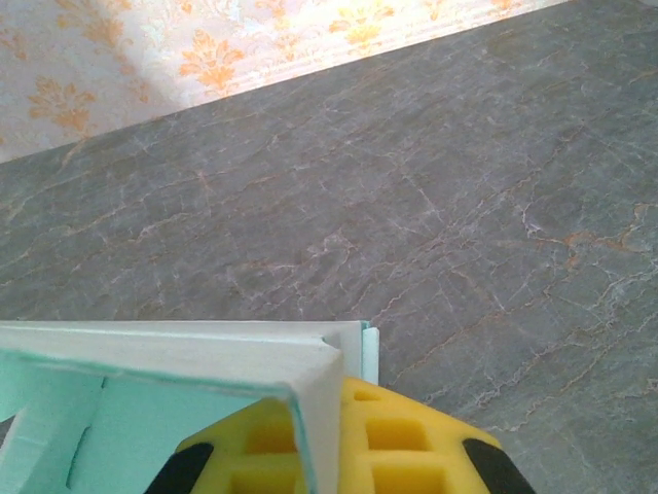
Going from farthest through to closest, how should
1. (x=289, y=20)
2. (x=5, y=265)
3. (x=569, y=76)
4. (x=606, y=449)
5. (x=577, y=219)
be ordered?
1. (x=289, y=20)
2. (x=569, y=76)
3. (x=5, y=265)
4. (x=577, y=219)
5. (x=606, y=449)

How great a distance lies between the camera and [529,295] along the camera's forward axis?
0.215 meters

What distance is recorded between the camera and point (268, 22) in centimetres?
35.3

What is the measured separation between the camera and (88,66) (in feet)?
1.136

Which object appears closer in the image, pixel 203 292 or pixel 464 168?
pixel 203 292

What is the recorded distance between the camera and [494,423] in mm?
181

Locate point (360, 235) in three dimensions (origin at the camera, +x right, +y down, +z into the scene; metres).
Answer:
(0.018, -0.005, 0.260)

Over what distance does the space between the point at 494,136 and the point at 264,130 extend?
187 millimetres

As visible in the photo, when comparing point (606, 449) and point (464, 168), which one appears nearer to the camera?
point (606, 449)

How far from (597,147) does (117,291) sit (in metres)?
0.338

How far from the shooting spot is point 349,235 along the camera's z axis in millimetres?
261

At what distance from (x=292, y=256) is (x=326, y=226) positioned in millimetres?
31

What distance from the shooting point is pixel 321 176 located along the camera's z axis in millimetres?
299

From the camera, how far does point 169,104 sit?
38.6cm

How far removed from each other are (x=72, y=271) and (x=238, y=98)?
0.698 feet

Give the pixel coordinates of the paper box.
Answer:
(185, 365)

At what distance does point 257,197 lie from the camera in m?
0.298

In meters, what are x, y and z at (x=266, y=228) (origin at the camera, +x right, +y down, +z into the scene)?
(-0.046, -0.010, 0.277)
